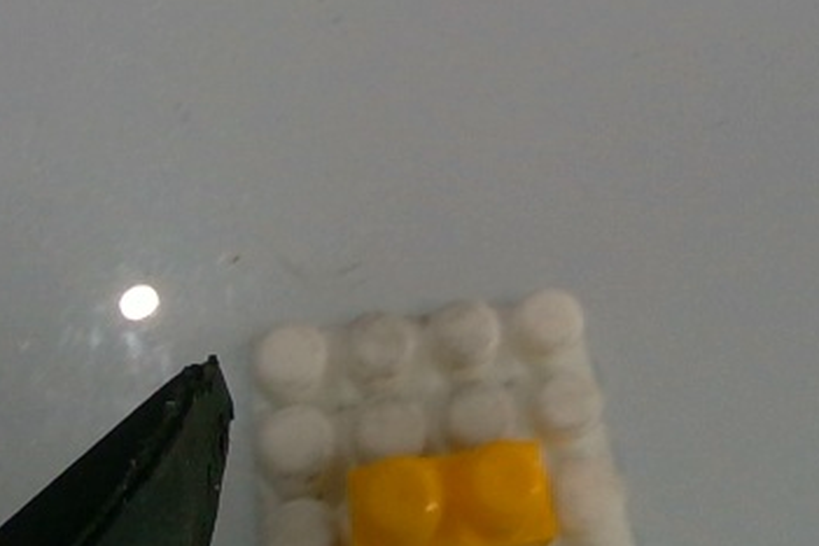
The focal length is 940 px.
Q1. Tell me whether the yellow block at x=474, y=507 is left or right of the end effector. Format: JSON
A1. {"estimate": "left"}

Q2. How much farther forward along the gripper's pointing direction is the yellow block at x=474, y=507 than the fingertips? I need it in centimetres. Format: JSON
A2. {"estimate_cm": 10.8}

